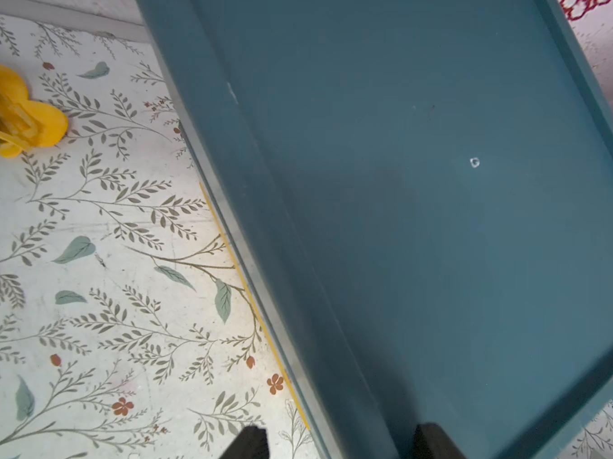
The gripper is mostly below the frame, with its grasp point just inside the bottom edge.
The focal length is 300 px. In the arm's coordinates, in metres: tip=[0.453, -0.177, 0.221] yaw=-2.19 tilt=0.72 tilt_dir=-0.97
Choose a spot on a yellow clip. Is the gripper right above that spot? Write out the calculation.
Yellow clip: at (19, 113)
Going straight down, the gripper lands at: (348, 440)
Error right in the image ≈ -0.235 m
Error up in the image ≈ 0.208 m
Image right, in the arm's axes = (cos(yaw), sin(yaw)) = (cos(-2.19), sin(-2.19)) = (-0.580, -0.814)
Image up, in the arm's axes = (-sin(yaw), cos(yaw)) = (0.814, -0.580)
Move = error right × image right + error up × image up = -0.235 × (-0.580, -0.814) + 0.208 × (0.814, -0.580) = (0.306, 0.071) m
Goal = tip + move = (0.453, -0.177) + (0.306, 0.071) = (0.759, -0.106) m
Distance to move = √(0.306² + 0.071²) = 0.314 m
Lined up (within 0.02 m)? 0.314 ≥ 0.02, so no
